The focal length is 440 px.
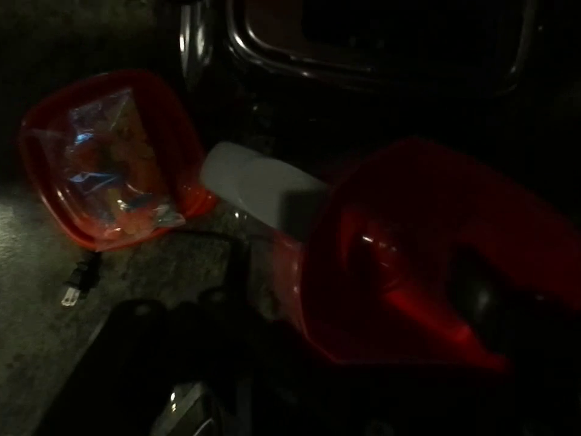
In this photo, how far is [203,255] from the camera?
1.523 feet

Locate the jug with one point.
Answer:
(408, 199)

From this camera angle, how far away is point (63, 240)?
0.424 metres

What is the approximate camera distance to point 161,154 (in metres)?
0.432

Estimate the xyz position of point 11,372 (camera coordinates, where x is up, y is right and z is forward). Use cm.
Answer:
(-15.4, -27.7, 42.7)

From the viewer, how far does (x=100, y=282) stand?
43.8cm

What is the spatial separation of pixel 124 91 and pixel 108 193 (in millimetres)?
95

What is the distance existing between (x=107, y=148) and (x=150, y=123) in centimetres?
4.8

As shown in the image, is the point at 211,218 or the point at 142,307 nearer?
the point at 142,307

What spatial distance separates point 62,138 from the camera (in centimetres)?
38.9

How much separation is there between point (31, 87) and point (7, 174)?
0.276ft

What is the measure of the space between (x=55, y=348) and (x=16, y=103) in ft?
0.789

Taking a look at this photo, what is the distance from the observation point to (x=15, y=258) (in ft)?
1.359

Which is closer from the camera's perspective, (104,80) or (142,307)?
(142,307)

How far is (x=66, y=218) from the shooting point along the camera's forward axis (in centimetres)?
40.7

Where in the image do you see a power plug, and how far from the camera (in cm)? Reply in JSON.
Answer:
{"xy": [75, 287], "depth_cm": 40.7}

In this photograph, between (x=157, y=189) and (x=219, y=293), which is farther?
(x=157, y=189)

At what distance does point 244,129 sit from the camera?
0.450 meters

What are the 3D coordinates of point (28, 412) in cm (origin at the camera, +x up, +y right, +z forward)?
(-19.7, -26.6, 43.7)
